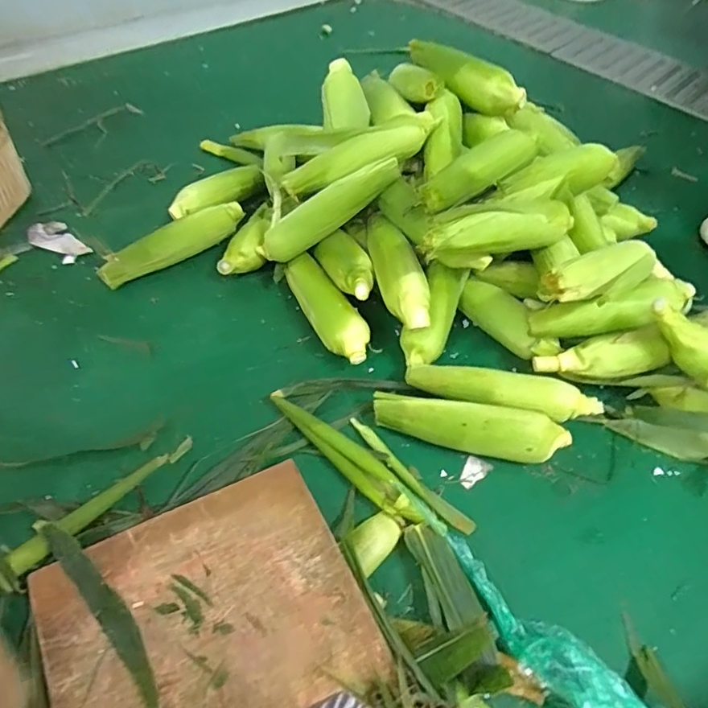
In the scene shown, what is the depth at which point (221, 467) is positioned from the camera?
21.58 inches

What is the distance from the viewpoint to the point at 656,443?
61.7 cm

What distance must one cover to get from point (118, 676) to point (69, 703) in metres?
0.04

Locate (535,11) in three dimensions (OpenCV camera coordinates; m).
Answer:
(0.565, -1.065, 1.538)

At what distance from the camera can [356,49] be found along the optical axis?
4.345 feet

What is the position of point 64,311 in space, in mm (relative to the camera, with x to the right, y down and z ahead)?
(-394, -57, 672)

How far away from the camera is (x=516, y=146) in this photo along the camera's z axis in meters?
0.67

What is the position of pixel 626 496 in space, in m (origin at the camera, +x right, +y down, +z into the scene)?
(0.316, 0.166, 0.573)

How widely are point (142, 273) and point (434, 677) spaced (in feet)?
2.01

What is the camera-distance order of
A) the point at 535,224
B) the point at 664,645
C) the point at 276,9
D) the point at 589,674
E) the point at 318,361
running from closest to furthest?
the point at 589,674
the point at 664,645
the point at 535,224
the point at 318,361
the point at 276,9

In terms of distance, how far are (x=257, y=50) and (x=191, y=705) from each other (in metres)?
1.34

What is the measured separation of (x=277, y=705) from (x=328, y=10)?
164.2 cm

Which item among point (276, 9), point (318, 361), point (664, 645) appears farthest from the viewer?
point (276, 9)

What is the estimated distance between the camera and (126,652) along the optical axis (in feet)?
1.38

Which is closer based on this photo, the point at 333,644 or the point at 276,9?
the point at 333,644

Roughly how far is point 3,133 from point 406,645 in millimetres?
854

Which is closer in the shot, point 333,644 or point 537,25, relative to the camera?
point 333,644

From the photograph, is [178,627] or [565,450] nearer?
[178,627]

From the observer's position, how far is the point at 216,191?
80.7 cm

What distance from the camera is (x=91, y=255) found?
0.74 meters

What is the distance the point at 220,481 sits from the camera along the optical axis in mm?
536

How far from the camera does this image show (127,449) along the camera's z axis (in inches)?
21.91

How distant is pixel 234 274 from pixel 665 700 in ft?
2.29
